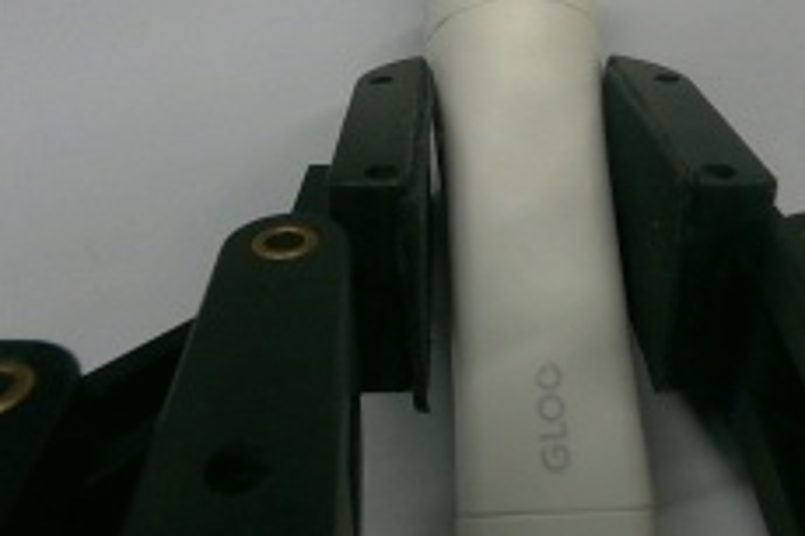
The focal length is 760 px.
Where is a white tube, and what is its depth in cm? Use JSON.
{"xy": [533, 268], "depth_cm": 8.2}
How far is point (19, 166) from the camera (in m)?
0.117
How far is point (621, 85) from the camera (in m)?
0.091
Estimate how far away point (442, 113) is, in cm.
9.4
